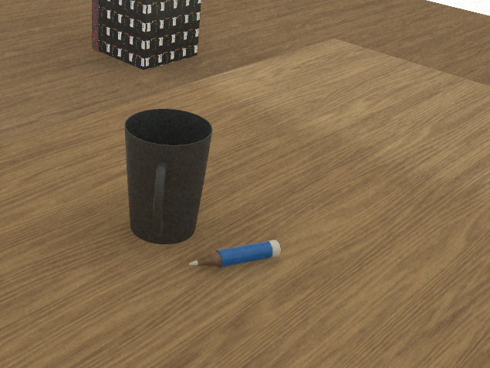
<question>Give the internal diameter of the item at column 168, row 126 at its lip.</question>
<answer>9.4 cm</answer>
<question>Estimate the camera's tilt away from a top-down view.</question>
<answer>61 degrees</answer>
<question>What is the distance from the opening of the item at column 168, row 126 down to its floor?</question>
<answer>12.4 cm</answer>
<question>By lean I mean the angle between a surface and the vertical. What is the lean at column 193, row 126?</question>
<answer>3 degrees</answer>
